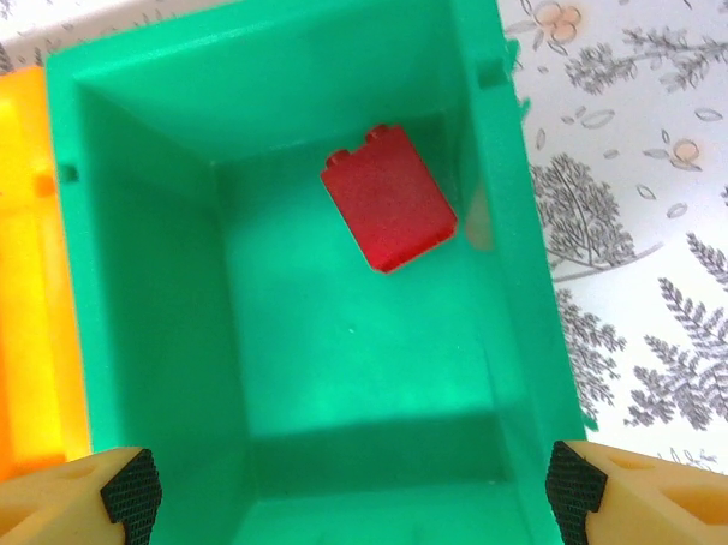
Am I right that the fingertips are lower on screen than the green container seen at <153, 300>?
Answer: Yes.
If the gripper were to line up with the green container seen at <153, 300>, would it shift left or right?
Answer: Easy: left.
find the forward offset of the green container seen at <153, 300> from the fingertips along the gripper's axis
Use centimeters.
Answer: I'd say 6 centimeters.
